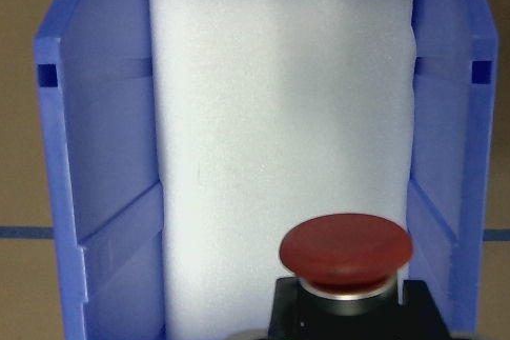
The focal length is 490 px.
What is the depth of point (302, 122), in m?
0.323
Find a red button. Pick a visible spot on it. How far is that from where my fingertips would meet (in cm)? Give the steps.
Where the fingertips would meet: at (358, 307), depth ~ 16.0 cm
Red button: at (344, 252), depth ~ 13.8 cm
Ahead = object depth - fingertip depth = 13.8 - 16.0 = -2.2 cm
Right of the fingertips ~ -0.6 cm
Down from the fingertips ~ -2.4 cm
Straight-line distance = sqrt(ahead**2 + right**2 + down**2) = sqrt((-2.2)**2 + (-0.6)**2 + (-2.4)**2) = 3.3 cm
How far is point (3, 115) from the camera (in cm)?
35.5
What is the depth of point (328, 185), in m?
0.332
